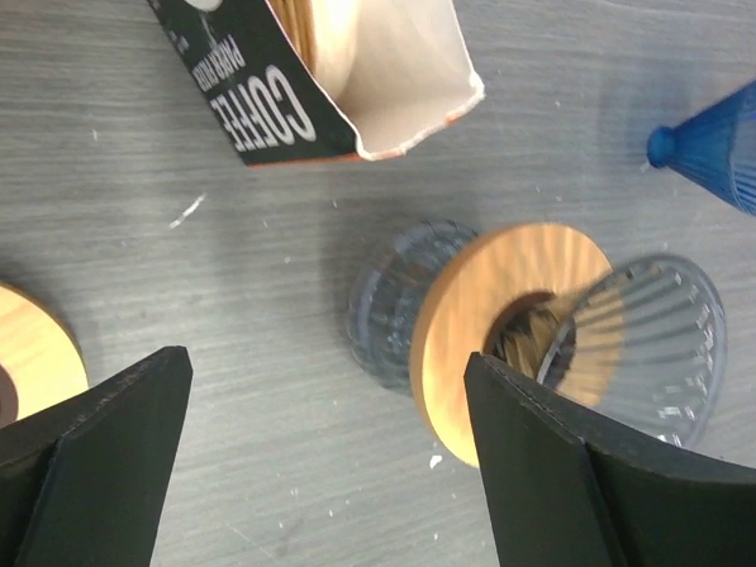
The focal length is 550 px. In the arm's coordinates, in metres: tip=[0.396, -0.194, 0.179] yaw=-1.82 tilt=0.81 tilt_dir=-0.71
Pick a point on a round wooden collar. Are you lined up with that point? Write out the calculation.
Round wooden collar: pixel (524, 263)
Where the gripper would land if lowered vertically: (201, 287)
Offset right in the picture ≈ 0.122 m
Offset up in the picture ≈ 0.017 m
Picture right, in the arm's axes = (cos(yaw), sin(yaw)) = (cos(-1.82), sin(-1.82)) = (-0.247, -0.969)
Picture up, in the arm's axes = (-sin(yaw), cos(yaw)) = (0.969, -0.247)
Move = offset right × picture right + offset up × picture up = 0.122 × (-0.247, -0.969) + 0.017 × (0.969, -0.247) = (-0.014, -0.122) m
New position = tip + move = (0.396, -0.194) + (-0.014, -0.122) = (0.382, -0.316) m
Length of the move = √((-0.014)² + (-0.122)²) = 0.123 m
Lined up (within 0.02 m)? 0.123 ≥ 0.02, so no
